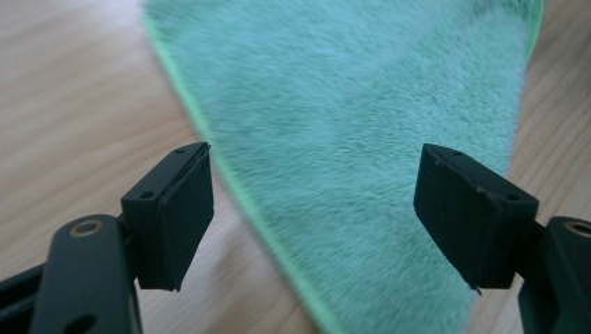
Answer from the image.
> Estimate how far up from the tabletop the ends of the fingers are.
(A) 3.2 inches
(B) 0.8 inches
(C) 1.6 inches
C
